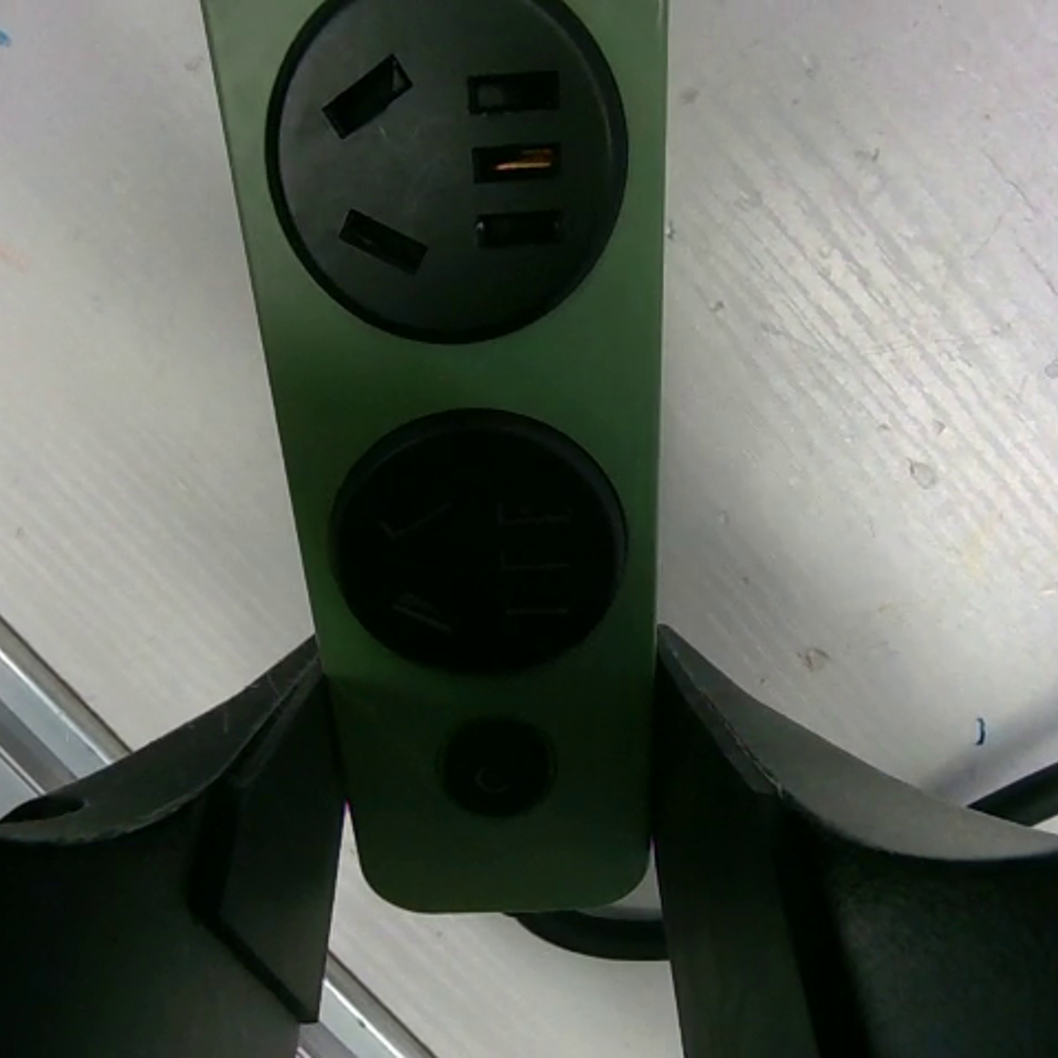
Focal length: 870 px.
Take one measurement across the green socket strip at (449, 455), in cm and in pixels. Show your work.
True span ≈ 4.6 cm
Opposite edges: (285, 455), (657, 455)
Apparent span = 657 − 285 = 372 px
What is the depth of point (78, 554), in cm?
16.8
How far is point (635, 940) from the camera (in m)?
0.16
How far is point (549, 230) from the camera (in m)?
0.09
